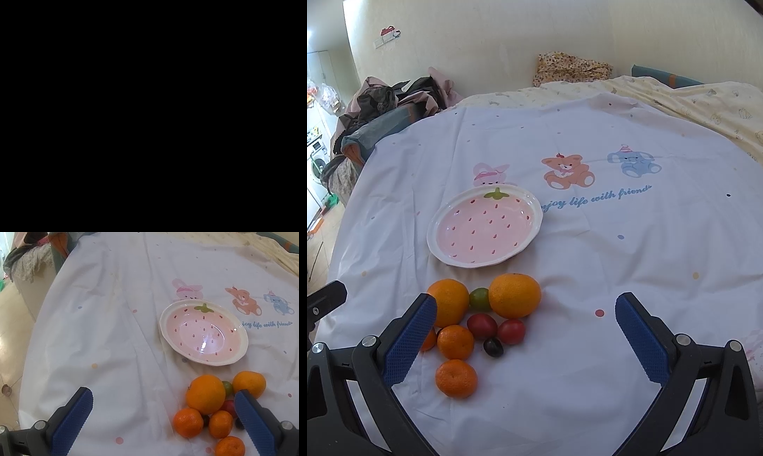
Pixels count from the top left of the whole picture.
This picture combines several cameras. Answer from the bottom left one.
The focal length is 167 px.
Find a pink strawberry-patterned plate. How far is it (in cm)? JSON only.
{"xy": [239, 355], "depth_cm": 31.1}
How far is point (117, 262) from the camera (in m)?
0.508
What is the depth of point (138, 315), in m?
0.372
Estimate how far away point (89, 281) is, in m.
0.404
